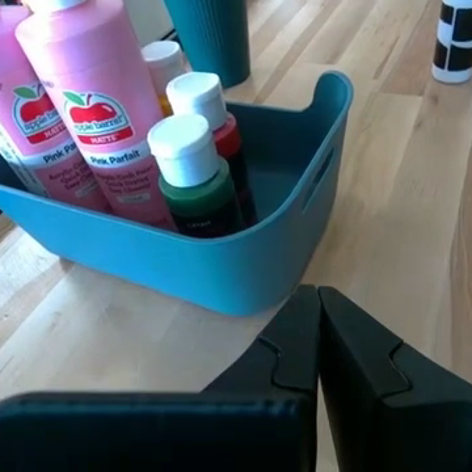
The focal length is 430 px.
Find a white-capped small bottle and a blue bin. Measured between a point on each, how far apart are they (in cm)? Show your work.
White-capped small bottle: at (196, 182), depth ≈ 18.4 cm
Blue bin: at (234, 274), depth ≈ 18.9 cm
Gap across the image ≈ 4.3 cm
Depth gap = 18.9 - 18.4 = 0.5 cm
Straight-line distance = √(gap across the image² + depth gap²) = √(4.3² + 0.5²) = 4.3 cm
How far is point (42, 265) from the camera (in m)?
0.280
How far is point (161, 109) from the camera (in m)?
0.229
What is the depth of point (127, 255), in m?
0.210
